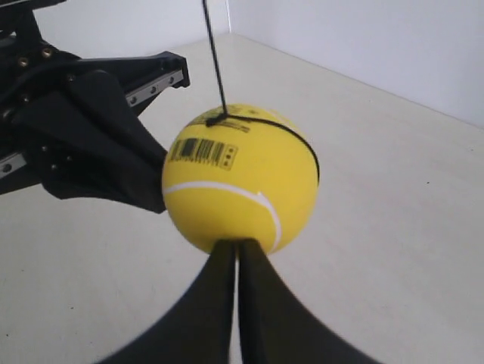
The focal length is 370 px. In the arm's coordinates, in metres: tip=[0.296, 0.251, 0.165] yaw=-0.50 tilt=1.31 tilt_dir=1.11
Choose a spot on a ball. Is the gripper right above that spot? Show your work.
Ball: pixel (240, 186)
Going straight down, the gripper lands at: (239, 266)
Gap right in the image ≈ 0.003 m
Gap up in the image ≈ 0.007 m
Image right, in the arm's axes = (cos(yaw), sin(yaw)) = (cos(-0.50), sin(-0.50)) = (0.878, -0.479)
Image up, in the arm's axes = (-sin(yaw), cos(yaw)) = (0.479, 0.878)
Move = gap right × image right + gap up × image up = 0.003 × (0.878, -0.479) + 0.007 × (0.479, 0.878) = (0.006, 0.005) m
Target = tip + move = (0.296, 0.251) + (0.006, 0.005) = (0.302, 0.256) m
Distance to move = √(0.006² + 0.005²) = 0.008 m
Lined up (within 0.02 m)? 0.008 < 0.02, so yes
